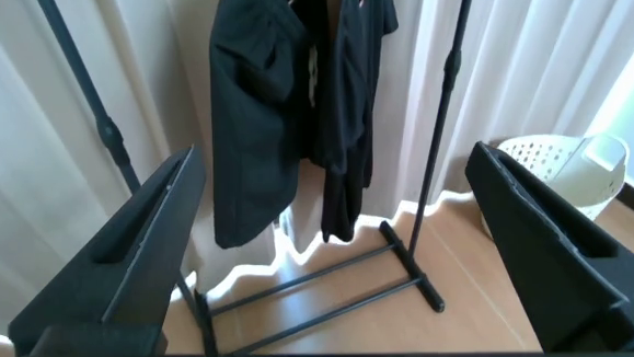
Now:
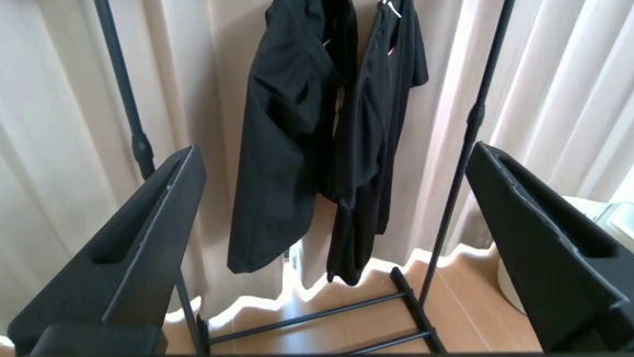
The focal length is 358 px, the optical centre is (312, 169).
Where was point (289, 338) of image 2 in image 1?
[287, 300]
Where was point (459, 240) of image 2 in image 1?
[442, 187]
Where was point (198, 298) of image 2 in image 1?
[193, 273]
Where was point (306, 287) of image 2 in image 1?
[299, 251]
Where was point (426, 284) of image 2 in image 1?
[415, 233]
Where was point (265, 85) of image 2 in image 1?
[229, 53]
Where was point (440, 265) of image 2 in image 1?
[427, 214]
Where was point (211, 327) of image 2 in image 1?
[210, 300]
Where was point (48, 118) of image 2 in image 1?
[0, 111]
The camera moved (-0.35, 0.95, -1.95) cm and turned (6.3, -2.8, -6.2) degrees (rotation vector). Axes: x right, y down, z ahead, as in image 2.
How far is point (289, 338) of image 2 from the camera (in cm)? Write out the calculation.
In image 1: (287, 300)
Lens distortion: small
Without the rotation = (287, 300) rotated by (-6.3, 2.8, 6.2) degrees = (287, 343)
Disparity in y = 343 - 338 = 5 px, too small to triangulate
Depth by eye ≈ 126.0 cm
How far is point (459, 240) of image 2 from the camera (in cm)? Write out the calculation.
In image 1: (442, 187)
Lens distortion: small
Without the rotation = (442, 187) rotated by (-6.3, 2.8, 6.2) degrees = (459, 243)
Disparity in y = 243 - 240 = 3 px, too small to triangulate
Depth by eye ≈ 150.4 cm
